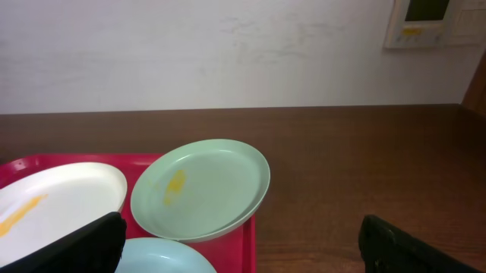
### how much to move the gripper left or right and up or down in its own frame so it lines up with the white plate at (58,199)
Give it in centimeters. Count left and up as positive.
26.0, -15.5

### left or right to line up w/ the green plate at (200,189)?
left

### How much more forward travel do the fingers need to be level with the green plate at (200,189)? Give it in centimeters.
21.3

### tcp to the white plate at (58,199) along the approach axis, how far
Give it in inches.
8.0

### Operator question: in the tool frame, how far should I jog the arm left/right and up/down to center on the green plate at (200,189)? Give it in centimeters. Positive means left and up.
5.9, -14.3

